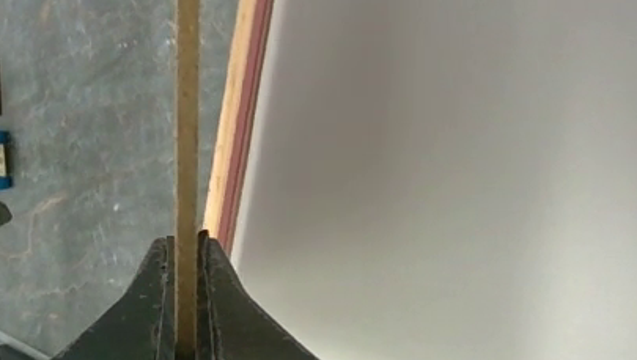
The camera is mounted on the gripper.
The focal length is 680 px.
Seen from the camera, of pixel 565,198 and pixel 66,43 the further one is pixel 66,43.
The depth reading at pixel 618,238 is 30.2 cm.
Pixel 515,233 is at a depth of 32.9 cm.
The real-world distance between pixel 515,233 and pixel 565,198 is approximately 2.8 cm.
